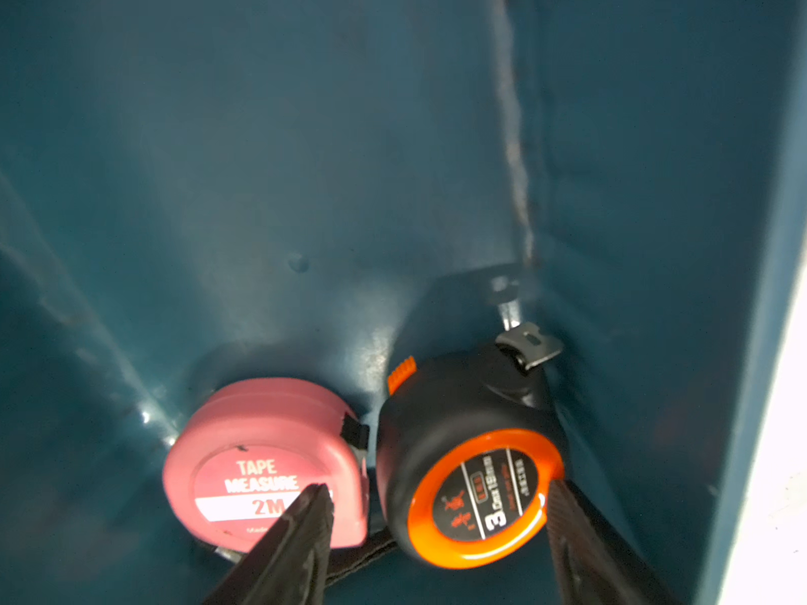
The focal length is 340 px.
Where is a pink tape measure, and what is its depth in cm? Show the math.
Pixel: (263, 442)
Opposite edges: (165, 465), (364, 464)
Span in the image = √((364 - 165)² + (465 - 464)²) = 199 px
True span ≈ 5.8 cm
Depth = focal length × true span / span in the image = 340 × 5.8 / 199 = 9.9 cm
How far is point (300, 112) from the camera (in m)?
0.082
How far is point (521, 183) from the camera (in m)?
0.094
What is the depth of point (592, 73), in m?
0.066
